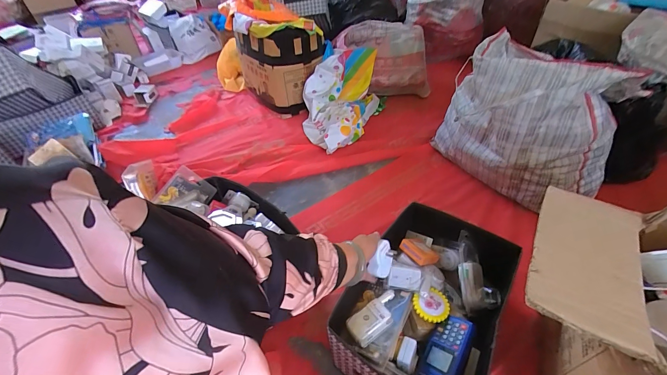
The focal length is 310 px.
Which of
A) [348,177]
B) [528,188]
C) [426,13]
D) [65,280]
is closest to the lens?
[65,280]

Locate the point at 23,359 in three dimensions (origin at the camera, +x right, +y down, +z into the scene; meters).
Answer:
(-0.115, 0.064, 0.113)

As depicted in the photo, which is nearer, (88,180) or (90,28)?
(88,180)

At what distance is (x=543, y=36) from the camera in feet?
4.45

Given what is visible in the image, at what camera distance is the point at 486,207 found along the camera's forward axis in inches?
41.27

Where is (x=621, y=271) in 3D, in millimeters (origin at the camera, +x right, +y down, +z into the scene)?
(452, 131, 480)

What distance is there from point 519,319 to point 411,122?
88.5 cm

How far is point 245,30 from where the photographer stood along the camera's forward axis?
55.05 inches

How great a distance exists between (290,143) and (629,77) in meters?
1.10

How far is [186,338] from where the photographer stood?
0.17 metres

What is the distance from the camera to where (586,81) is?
0.74 meters

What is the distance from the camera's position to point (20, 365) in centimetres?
11.2

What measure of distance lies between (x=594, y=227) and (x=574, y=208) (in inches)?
1.69

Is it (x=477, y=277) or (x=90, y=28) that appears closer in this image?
(x=477, y=277)

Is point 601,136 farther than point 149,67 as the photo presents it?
No

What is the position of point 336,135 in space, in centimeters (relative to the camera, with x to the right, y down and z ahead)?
(1.3, -20.6, 122.1)

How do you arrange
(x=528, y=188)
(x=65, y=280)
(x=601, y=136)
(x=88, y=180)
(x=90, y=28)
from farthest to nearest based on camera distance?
(x=90, y=28), (x=528, y=188), (x=601, y=136), (x=88, y=180), (x=65, y=280)

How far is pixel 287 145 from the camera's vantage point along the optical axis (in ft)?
4.40

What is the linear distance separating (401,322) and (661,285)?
452mm

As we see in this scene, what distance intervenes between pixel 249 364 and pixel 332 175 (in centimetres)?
103.1

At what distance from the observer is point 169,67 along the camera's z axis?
219.8 cm

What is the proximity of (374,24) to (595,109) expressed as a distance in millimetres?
971

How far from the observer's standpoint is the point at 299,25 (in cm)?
131.3
